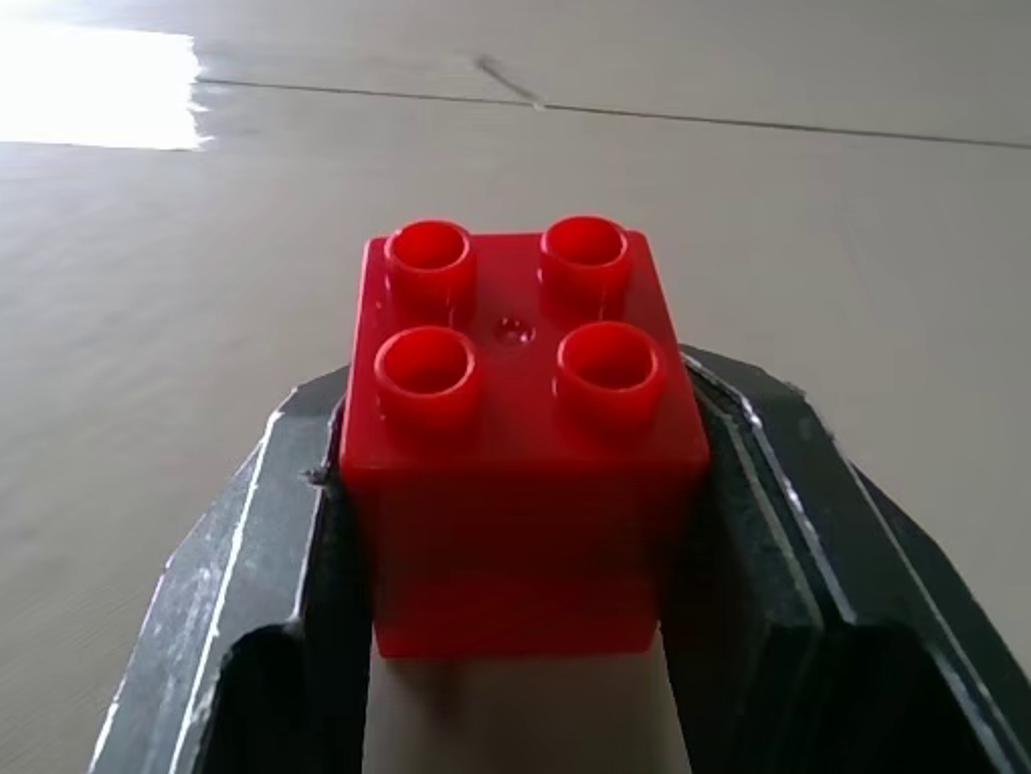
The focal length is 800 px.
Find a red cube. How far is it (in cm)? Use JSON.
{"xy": [510, 439], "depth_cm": 6.7}
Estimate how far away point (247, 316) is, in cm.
13.5
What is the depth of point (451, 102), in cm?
20.4
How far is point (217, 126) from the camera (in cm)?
18.4
